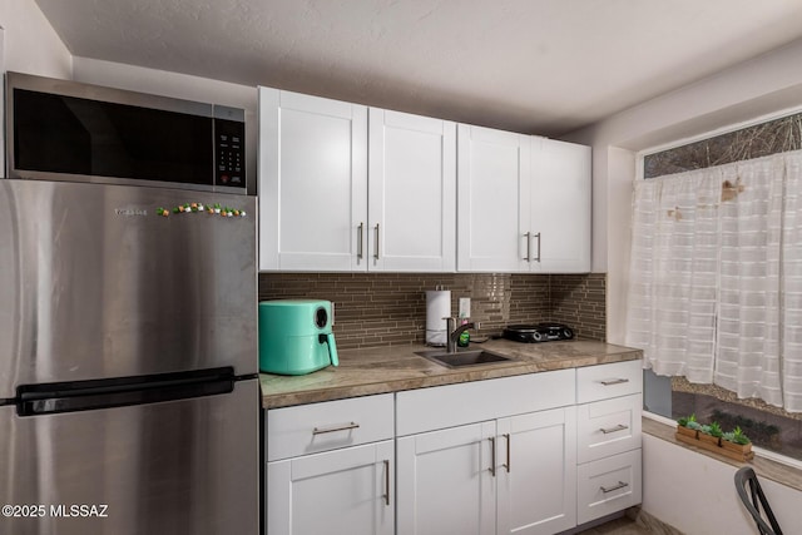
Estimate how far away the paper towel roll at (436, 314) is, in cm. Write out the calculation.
Opposite edges: (438, 290), (438, 346)
Physical size: about 33.9 cm
Size in pixels = 346 - 290 = 56 px
Focal length: about 400 px
Distance from the camera = focal length * physical size / size in pixels = 400 * 33.9 / 56 = 242.1 cm
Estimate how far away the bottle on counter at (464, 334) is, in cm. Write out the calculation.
Opposite edges: (465, 318), (462, 347)
Physical size: about 17.8 cm
Size in pixels = sqrt((465 - 462)^2 + (347 - 318)^2) = 29 px
Distance from the camera = focal length * physical size / size in pixels = 400 * 17.8 / 29 = 245.5 cm
